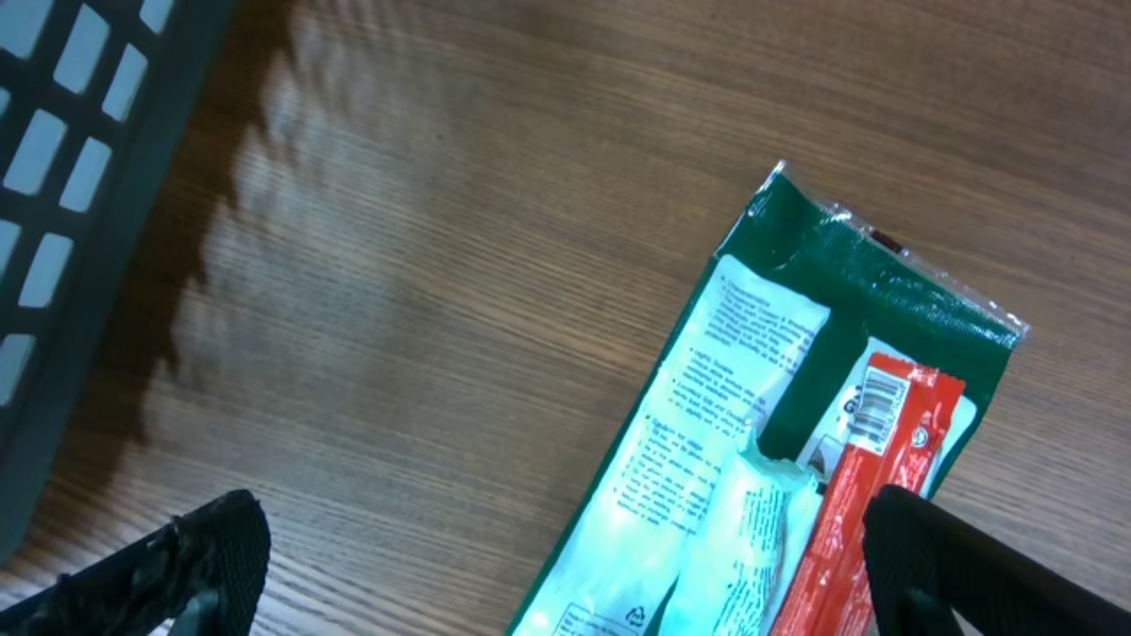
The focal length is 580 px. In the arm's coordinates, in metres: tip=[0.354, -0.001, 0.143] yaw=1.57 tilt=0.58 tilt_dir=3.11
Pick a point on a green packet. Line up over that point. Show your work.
Green packet: pixel (815, 297)
Where the gripper would land: (559, 442)
Offset right in the image ≈ 0.109 m
Offset up in the image ≈ 0.062 m
Image right, in the arm's axes = (cos(yaw), sin(yaw)) = (cos(1.57), sin(1.57)) = (0.001, 1.000)
Image up, in the arm's axes = (-sin(yaw), cos(yaw)) = (-1.000, 0.001)
Move = offset right * image right + offset up * image up = 0.109 * (0.001, 1.000) + 0.062 * (-1.000, 0.001) = (-0.062, 0.109) m
Goal = tip + move = (0.354, -0.001) + (-0.062, 0.109) = (0.292, 0.108) m
Distance to move = sqrt((-0.062)^2 + 0.109^2) = 0.125 m
Already lined up (within 0.02 m)? 0.125 >= 0.02, so no
